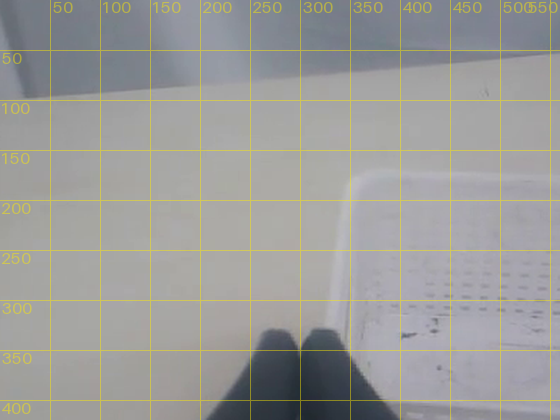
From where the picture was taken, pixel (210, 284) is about 42 cm away.
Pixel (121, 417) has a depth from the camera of 34 cm.
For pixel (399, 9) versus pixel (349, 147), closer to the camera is pixel (349, 147).
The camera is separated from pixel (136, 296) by 42 cm.
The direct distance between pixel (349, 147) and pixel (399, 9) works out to 32 cm.
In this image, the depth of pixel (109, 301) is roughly 42 cm.
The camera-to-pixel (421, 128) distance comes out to 57 cm.
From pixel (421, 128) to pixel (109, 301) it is 29 cm.
